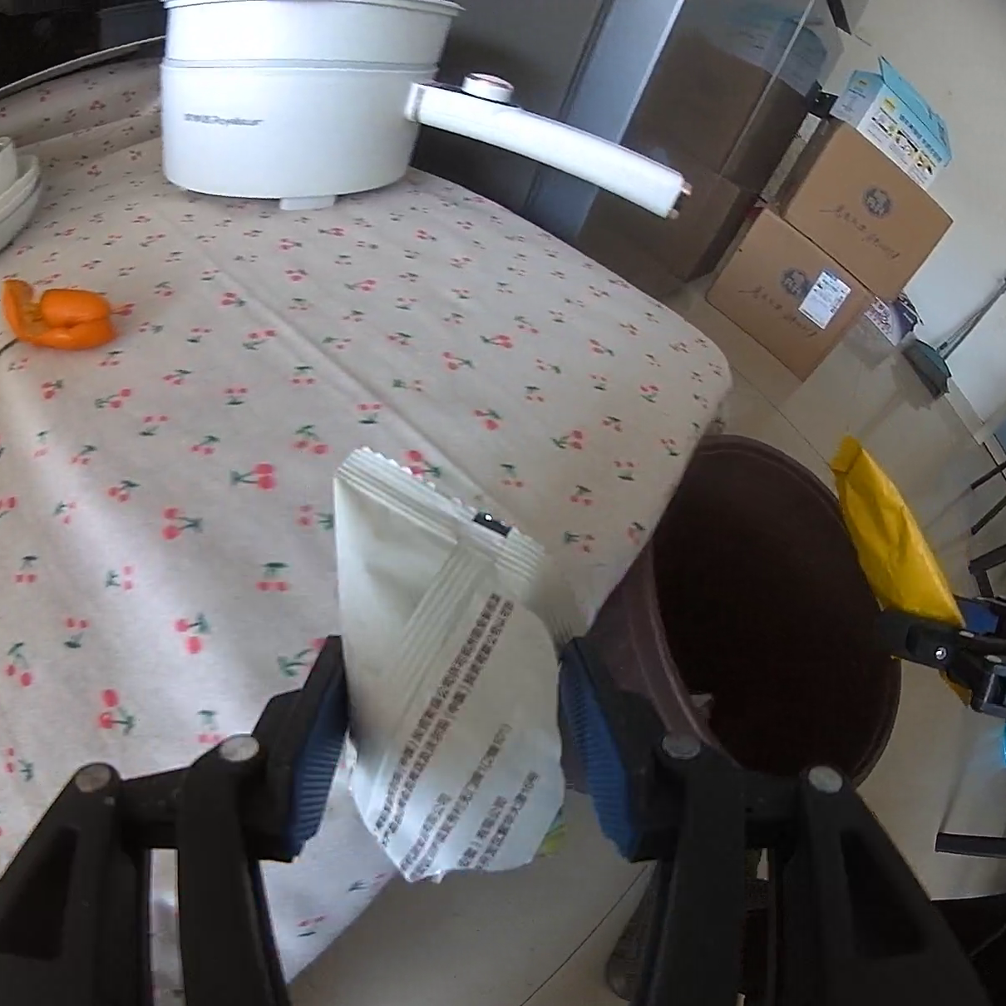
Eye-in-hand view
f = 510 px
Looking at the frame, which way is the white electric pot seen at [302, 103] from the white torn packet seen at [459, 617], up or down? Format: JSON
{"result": "up"}
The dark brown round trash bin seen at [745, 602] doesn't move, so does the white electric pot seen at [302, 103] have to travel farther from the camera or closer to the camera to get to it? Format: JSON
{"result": "farther"}
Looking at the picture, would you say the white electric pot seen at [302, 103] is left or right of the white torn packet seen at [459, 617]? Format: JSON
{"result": "left"}
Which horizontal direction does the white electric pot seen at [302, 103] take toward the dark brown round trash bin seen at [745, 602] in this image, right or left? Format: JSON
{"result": "right"}
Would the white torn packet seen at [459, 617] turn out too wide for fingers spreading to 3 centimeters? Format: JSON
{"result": true}
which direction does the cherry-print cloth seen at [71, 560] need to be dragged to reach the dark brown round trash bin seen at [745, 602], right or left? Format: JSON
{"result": "right"}
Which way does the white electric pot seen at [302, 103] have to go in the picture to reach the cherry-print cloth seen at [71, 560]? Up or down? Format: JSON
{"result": "down"}
